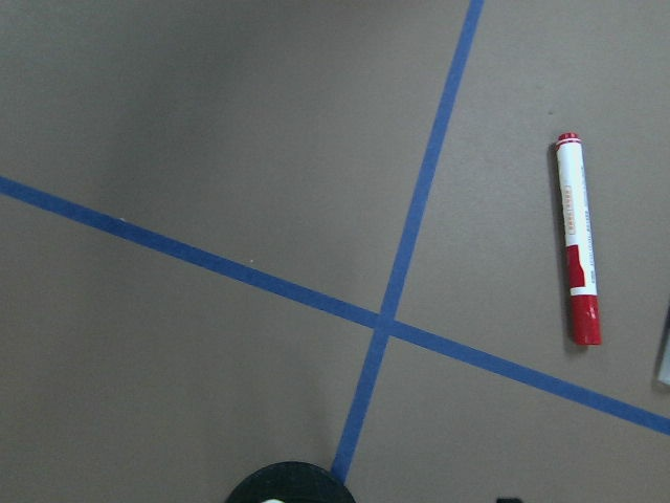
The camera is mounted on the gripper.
The longest measurement of the red pen at (568,146) is around 13.9 centimetres.
The width across the red pen at (568,146) works out to 1.5 centimetres.
The z-distance from the camera to the red pen at (568,146) is 31.7 centimetres.
